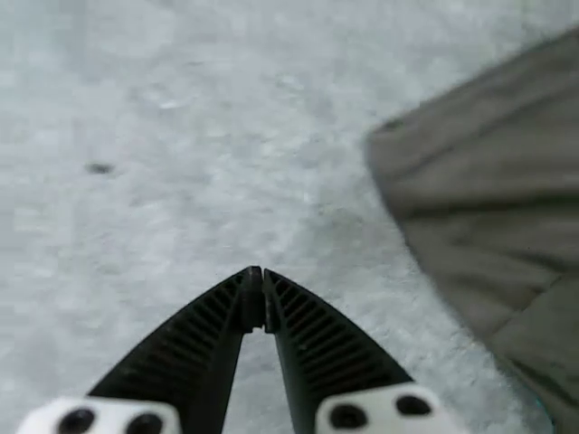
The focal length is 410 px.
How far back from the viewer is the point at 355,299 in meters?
0.17

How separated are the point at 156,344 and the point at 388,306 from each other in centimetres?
10.7

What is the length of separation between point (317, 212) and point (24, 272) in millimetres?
118

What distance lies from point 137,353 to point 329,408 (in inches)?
1.74

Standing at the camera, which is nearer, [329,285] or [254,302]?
[254,302]

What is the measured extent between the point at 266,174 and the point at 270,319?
5.9cm

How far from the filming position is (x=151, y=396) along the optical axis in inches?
3.14

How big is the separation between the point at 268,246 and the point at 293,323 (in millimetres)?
60

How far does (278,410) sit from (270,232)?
0.09 meters

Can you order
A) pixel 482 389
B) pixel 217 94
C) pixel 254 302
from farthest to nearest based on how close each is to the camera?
pixel 482 389, pixel 217 94, pixel 254 302

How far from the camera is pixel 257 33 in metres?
0.14

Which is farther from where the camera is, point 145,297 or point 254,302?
point 145,297

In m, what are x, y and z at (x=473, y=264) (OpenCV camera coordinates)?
(0.078, 0.021, 0.166)

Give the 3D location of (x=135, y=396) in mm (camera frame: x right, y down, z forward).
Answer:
(-27, 35, 79)

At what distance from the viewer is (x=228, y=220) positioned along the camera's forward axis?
0.514 feet

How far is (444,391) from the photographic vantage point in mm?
186

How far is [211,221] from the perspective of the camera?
15.7 cm

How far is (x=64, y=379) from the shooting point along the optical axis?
180 mm

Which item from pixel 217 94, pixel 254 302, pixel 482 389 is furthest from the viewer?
pixel 482 389

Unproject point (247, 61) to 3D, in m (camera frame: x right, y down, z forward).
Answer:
(-0.010, -0.051, 0.139)

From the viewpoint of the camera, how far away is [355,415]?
74mm

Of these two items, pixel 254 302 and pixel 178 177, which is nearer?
pixel 254 302

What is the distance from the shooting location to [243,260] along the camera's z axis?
0.16m
